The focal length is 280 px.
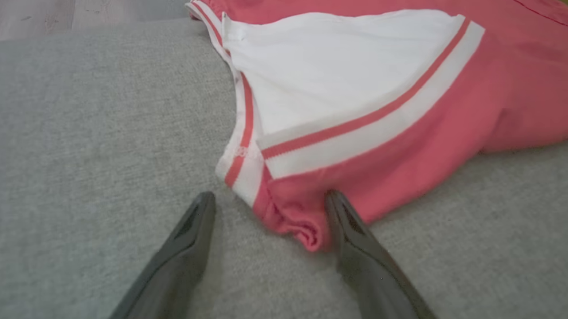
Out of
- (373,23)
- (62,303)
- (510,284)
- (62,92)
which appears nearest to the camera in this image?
(62,303)

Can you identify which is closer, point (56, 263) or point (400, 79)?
point (56, 263)

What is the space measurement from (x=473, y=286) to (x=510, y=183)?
53 mm

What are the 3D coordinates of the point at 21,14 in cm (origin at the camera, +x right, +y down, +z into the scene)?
(-81.7, -45.6, 81.5)

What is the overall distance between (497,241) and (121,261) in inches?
4.88

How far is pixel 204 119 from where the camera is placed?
118mm

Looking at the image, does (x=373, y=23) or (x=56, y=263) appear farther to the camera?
(x=373, y=23)

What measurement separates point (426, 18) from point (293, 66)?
0.299 feet

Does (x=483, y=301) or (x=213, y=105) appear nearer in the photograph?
(x=483, y=301)

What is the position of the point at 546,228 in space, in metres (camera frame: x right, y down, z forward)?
(0.099, 0.026, 0.105)

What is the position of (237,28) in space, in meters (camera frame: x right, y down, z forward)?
(-0.028, -0.078, 0.168)

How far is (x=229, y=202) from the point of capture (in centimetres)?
9.4

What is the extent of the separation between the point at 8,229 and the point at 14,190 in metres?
0.015

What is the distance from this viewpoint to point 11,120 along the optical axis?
0.351 feet

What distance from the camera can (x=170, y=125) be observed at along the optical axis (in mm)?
114

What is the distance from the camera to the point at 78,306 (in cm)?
6.8

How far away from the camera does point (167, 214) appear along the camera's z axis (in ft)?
0.289

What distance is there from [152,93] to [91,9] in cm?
103.2

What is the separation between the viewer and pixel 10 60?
136 millimetres

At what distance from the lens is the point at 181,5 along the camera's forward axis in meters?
0.378

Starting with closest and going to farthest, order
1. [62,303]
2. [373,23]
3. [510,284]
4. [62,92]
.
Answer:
[62,303]
[510,284]
[62,92]
[373,23]

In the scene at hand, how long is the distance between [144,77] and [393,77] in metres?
0.117

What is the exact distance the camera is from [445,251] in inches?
3.64
